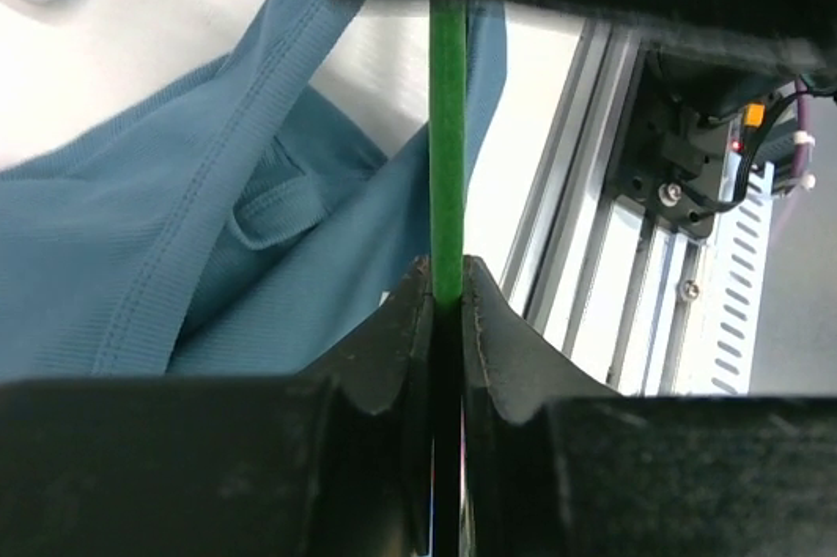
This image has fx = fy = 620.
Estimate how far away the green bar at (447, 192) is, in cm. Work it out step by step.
Real size ~ 5.4 cm
Opposite edges: (447, 5), (447, 310)
Apparent size = 310 - 5 = 305 px
Distance = focal length * real size / apparent size = 620 * 5.4 / 305 = 11.0 cm
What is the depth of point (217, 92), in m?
0.231
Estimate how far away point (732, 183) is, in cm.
37.0
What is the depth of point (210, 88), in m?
0.236
